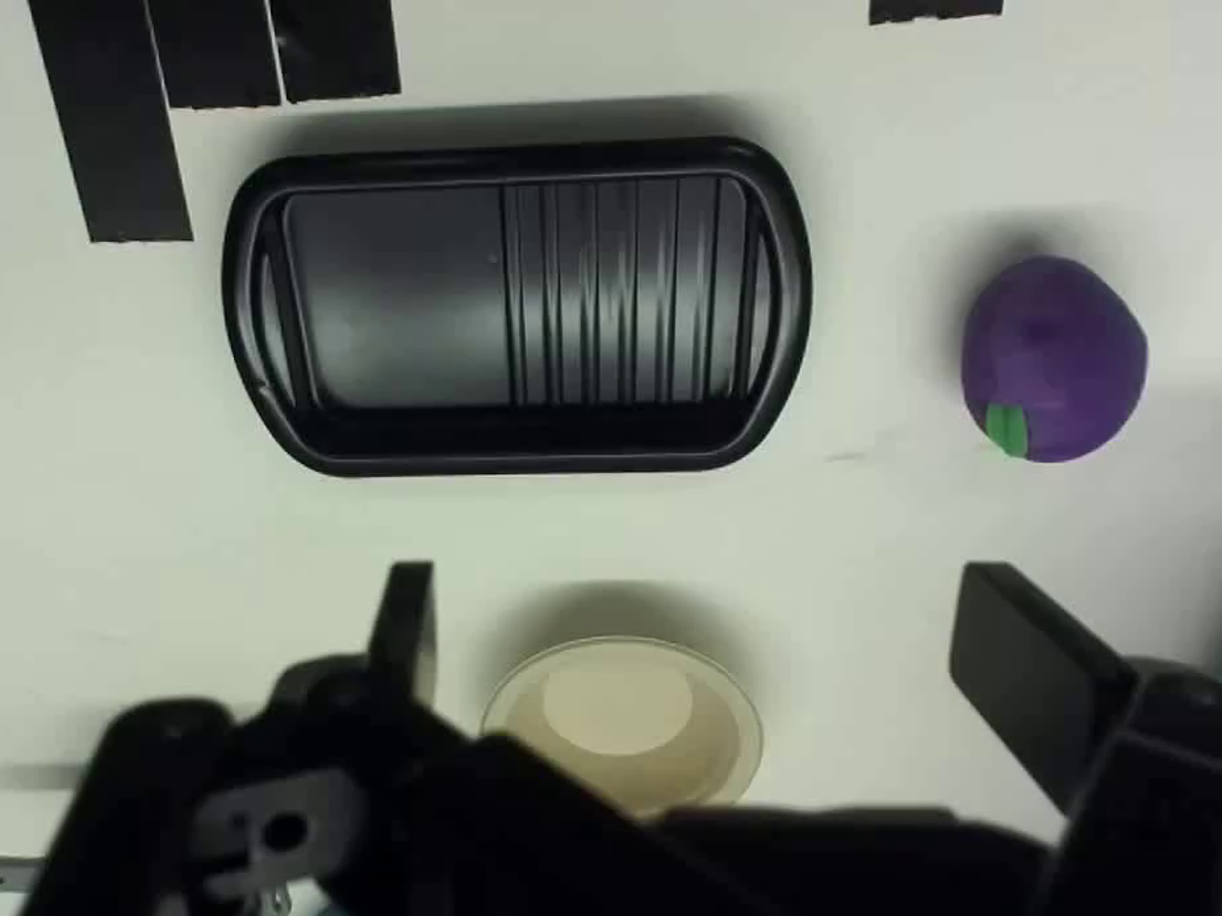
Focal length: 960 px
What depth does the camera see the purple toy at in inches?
roughly 15.5in

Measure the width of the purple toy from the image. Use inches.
roughly 3.1in

